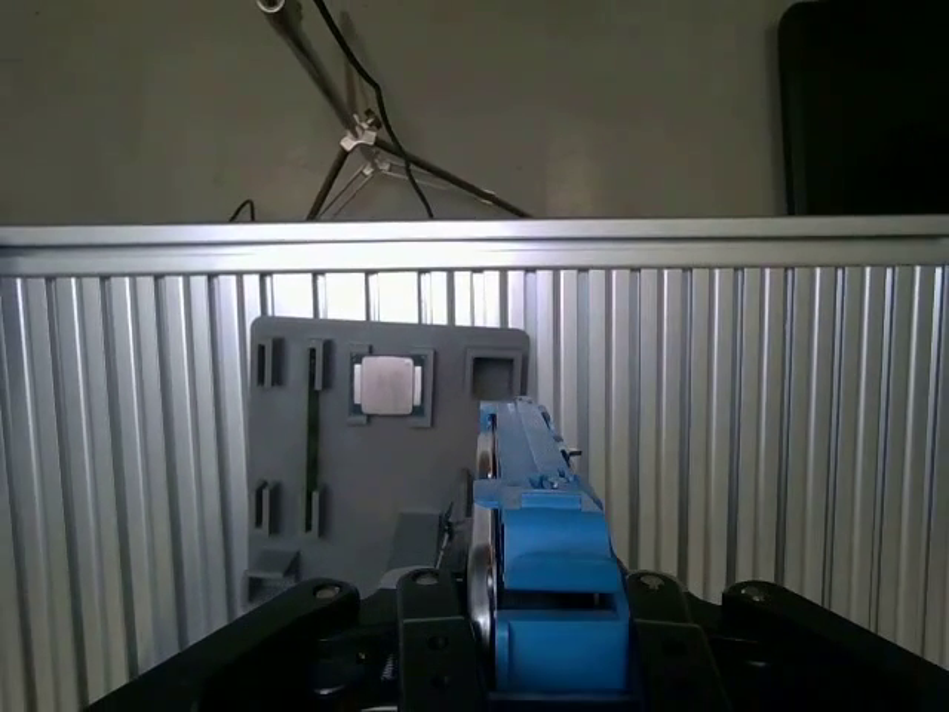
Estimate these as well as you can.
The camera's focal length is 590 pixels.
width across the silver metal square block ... 43 mm
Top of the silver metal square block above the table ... 19 mm
